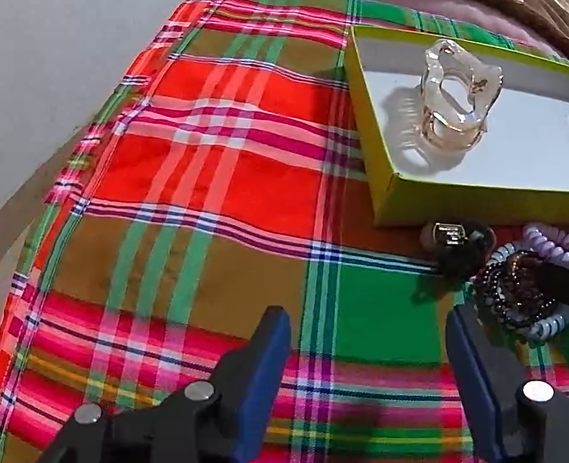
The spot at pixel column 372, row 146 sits 18.1 centimetres from the camera.
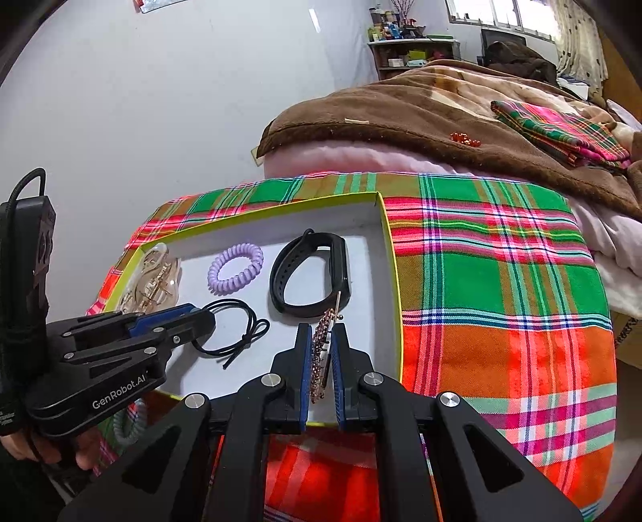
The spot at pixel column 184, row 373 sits 15.1 centimetres from the camera.
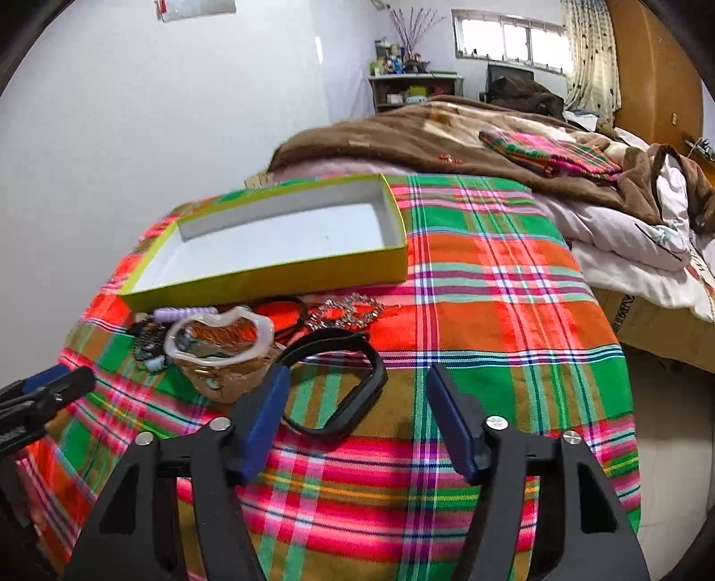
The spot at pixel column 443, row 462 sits 11.2 centimetres from the camera.
